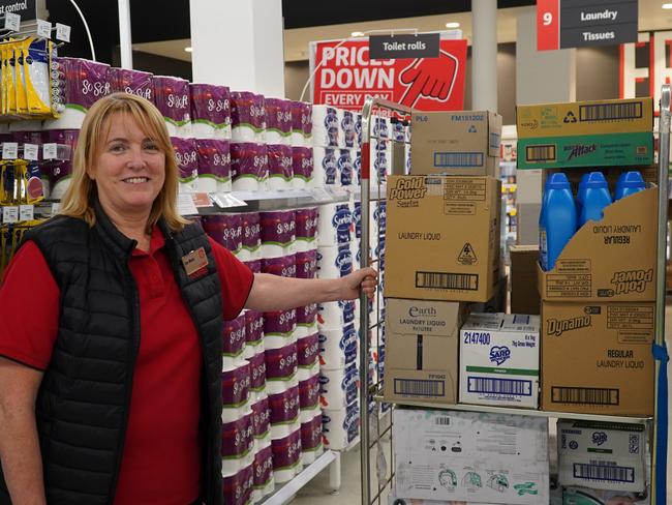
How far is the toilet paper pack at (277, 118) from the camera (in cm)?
340.0
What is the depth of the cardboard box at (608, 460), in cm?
231.8
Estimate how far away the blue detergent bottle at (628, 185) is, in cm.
218.4
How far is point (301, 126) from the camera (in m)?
3.619
